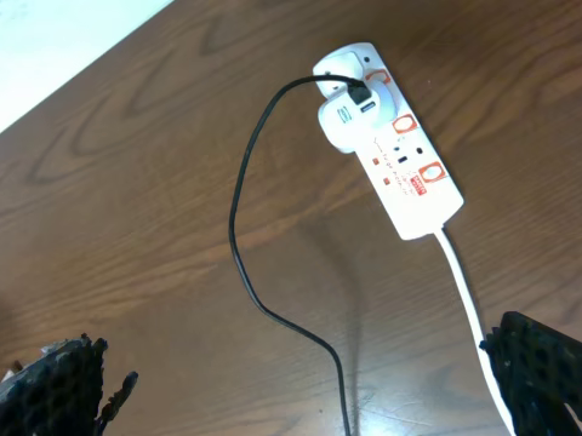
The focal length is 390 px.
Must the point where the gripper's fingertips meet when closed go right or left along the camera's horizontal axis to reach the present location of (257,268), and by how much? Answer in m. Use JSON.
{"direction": "left", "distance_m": 0.035}

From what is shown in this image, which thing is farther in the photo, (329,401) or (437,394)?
(329,401)

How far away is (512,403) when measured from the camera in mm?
86

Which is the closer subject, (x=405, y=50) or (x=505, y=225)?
(x=505, y=225)

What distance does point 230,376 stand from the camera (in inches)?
17.28

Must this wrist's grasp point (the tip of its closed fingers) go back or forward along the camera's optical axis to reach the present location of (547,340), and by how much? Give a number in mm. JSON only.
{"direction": "back", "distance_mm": 19}

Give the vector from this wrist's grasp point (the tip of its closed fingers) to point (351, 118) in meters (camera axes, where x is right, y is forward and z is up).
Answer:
(0.057, 0.266, 0.126)

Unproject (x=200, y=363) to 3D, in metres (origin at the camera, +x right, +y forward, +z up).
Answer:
(-0.105, 0.453, -0.169)

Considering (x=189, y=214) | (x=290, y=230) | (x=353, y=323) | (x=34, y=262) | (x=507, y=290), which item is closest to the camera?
(x=507, y=290)

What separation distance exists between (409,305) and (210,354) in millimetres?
229

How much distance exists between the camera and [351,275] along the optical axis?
0.406 m

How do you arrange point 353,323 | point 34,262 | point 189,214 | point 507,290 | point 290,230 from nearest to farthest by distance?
point 507,290, point 353,323, point 290,230, point 189,214, point 34,262

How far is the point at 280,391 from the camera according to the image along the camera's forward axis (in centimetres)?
41.8

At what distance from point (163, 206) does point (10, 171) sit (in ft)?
0.979

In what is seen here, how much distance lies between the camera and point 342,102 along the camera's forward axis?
0.363 meters

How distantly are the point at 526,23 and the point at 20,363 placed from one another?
2.453 feet

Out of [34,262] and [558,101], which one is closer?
[558,101]

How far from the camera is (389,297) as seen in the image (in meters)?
0.390

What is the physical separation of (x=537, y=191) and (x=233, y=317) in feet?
1.084

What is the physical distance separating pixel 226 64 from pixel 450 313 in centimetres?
37.7

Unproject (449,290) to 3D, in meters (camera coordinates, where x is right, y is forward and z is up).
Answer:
(0.149, 0.373, -0.068)

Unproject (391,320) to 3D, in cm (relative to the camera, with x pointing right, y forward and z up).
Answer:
(9.8, 38.8, -10.0)

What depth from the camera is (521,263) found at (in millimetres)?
356

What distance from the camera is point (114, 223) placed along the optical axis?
0.515m

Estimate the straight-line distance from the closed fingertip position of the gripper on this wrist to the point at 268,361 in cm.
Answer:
35.3

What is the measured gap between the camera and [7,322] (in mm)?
565

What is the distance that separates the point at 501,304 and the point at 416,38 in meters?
0.276
